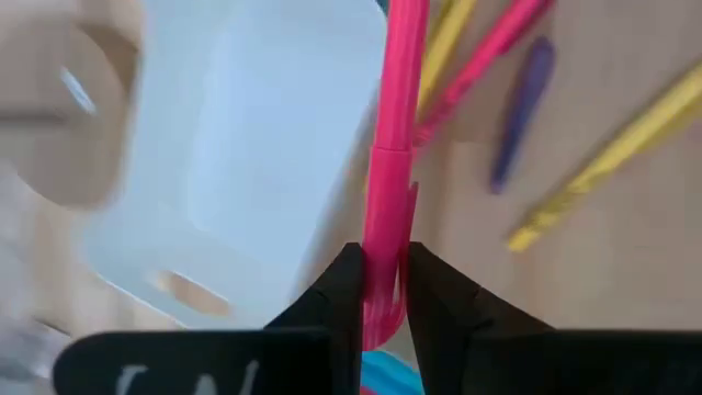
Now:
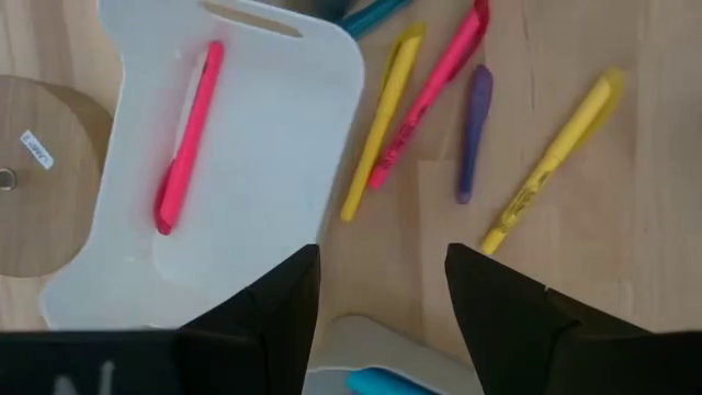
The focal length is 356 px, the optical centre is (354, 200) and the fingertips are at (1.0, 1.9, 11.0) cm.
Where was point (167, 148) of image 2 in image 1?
[193, 110]
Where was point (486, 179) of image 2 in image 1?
[526, 170]
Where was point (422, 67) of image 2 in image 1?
[473, 34]
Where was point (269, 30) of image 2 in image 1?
out of view
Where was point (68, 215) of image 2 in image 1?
[106, 158]
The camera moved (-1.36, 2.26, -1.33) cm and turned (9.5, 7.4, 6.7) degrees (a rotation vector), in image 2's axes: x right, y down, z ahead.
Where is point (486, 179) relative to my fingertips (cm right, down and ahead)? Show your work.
Match in image 1: (526, 170)
Lens distortion: small
Without the rotation = (526, 170) rotated by (-9.5, -7.4, -6.7) degrees = (471, 213)
Shift in y = 213 - 179 = 34 px
Pixels from centre = 213 - 200 = 13 px
Depth = (focal length · move down - pixels from centre · move ahead) / shift = (356 · 2.26 - 13 · (-1.33)) / 34 = (804.56 - (-17.29)) / 34 = 821.85 / 34 = 24.2 cm
Right of the camera = (x - centre x) · depth / focal length = (486 - 354) · 24.2 / 356 = 9.0 cm
Down from the camera = (y - centre y) · depth / focal length = (179 - 200) · 24.2 / 356 = -1.4 cm
From the fingertips = (right, down, depth) - fingertips = (9.0, -1.4, 24.2) - (1.0, 1.9, 11.0) = (8.0, -3.3, 13.2) cm
Would the fingertips close on that exact spot? no
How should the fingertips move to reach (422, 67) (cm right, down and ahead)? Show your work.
Match in image 1: (473, 34)
Lens distortion: small
Without the rotation = (473, 34) rotated by (-9.5, -7.4, -6.7) degrees = (403, 96)
Shift in y = 96 - 67 = 29 px
Pixels from centre = 96 - 200 = -104 px
Depth = (focal length · move down - pixels from centre · move ahead) / shift = (356 · 2.26 - (-104) · (-1.33)) / 29 = (804.56 - 138.32) / 29 = 666.24 / 29 = 23.0 cm
Right of the camera = (x - centre x) · depth / focal length = (422 - 354) · 23.0 / 356 = 4.4 cm
Down from the camera = (y - centre y) · depth / focal length = (67 - 200) · 23.0 / 356 = -8.6 cm
From the fingertips = (right, down, depth) - fingertips = (4.4, -8.6, 23.0) - (1.0, 1.9, 11.0) = (3.4, -10.5, 12.0) cm
Would the fingertips close on that exact spot? no
